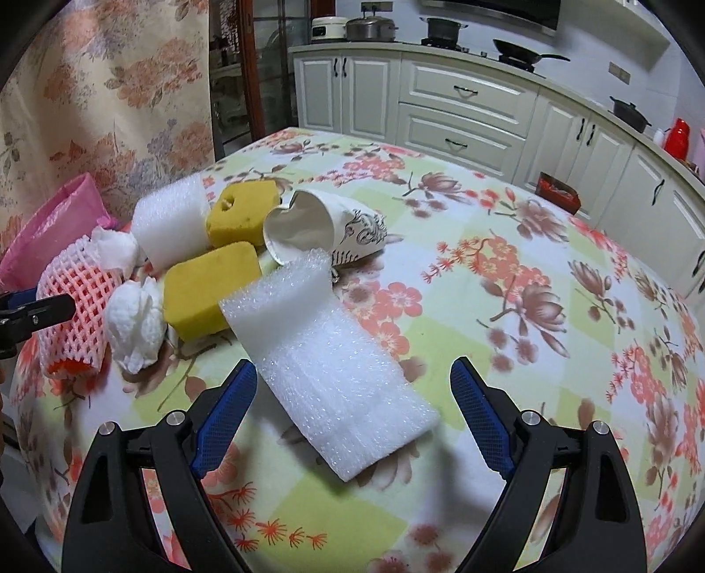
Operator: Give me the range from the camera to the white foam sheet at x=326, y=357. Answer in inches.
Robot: 4.4
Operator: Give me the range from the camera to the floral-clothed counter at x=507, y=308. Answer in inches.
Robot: 6.7
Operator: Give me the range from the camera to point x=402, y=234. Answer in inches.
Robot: 8.6
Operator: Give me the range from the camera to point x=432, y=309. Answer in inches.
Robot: 6.8
